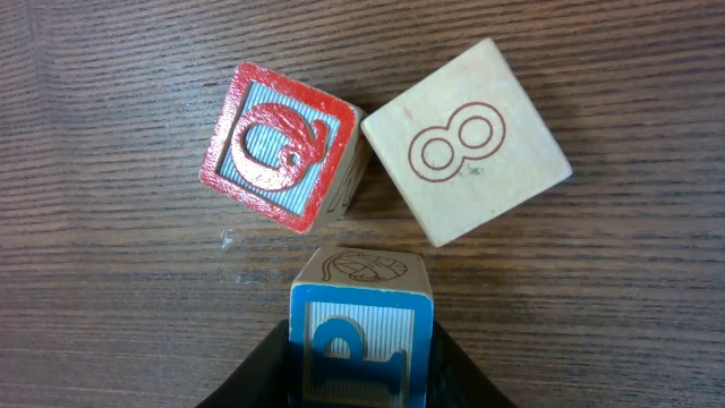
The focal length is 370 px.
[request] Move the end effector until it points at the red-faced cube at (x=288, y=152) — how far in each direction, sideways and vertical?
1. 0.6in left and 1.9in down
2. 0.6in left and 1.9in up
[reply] 2
